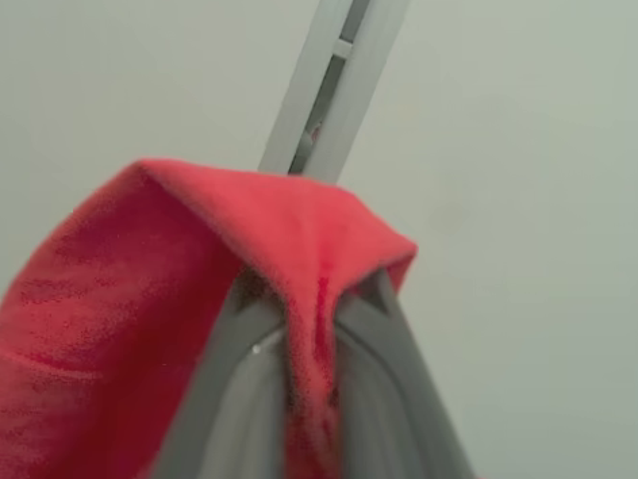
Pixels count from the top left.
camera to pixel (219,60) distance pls Roughly 614 mm.
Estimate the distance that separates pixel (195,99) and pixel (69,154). That's roughly 128 mm.
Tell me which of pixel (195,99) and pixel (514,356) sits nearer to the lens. It's pixel (195,99).
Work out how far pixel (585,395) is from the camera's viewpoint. The camera is 899 mm from pixel (585,395).
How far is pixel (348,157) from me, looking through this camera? Close to 690 mm.
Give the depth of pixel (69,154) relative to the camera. The camera is 605 mm from pixel (69,154).
